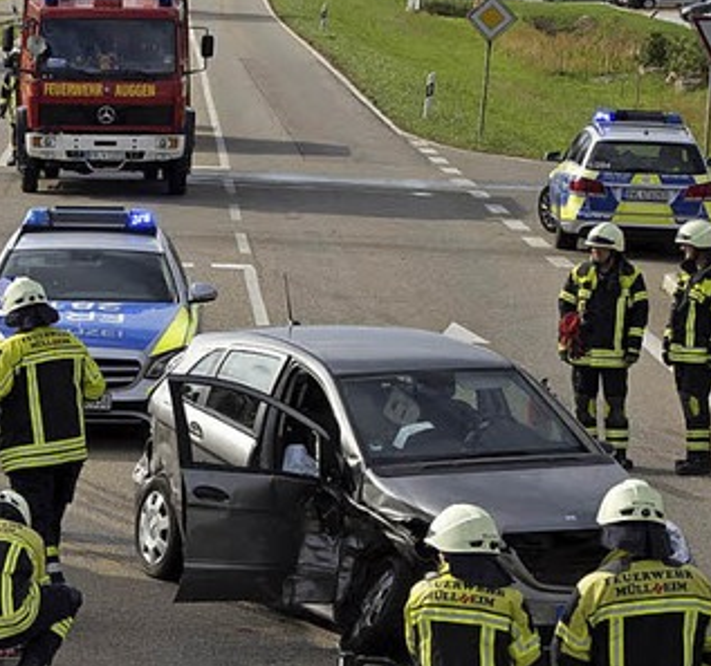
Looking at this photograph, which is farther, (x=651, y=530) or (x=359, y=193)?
(x=359, y=193)

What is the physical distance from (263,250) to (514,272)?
312cm

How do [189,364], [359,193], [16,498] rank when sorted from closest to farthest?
[16,498], [189,364], [359,193]

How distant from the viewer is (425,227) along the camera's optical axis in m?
33.8

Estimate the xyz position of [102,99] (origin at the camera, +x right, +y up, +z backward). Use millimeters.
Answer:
(-3403, 3126, -34976)

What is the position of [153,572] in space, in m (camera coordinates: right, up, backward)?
(-1.19, -1.42, -15.26)

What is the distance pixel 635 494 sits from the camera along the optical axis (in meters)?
9.25

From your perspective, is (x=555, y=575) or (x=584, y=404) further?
(x=584, y=404)

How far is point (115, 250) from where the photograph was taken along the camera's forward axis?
2066 centimetres

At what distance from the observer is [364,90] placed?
56.8 meters

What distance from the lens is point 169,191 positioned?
120 ft

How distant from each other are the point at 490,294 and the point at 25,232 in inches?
309

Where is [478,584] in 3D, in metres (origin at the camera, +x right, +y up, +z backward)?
(0.44, -0.89, -9.19)

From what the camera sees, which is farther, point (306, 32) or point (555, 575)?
point (306, 32)

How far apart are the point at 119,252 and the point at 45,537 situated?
6.57 m

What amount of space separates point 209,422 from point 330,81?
44.9 meters

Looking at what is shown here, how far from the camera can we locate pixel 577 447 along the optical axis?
46.7 ft

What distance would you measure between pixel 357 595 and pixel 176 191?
2345 cm

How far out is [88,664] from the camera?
43.6 feet

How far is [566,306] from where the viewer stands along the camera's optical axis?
1895 cm

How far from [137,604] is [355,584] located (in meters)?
1.87

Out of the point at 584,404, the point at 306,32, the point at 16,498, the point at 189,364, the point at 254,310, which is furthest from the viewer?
the point at 306,32

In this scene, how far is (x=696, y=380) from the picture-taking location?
18.5 meters
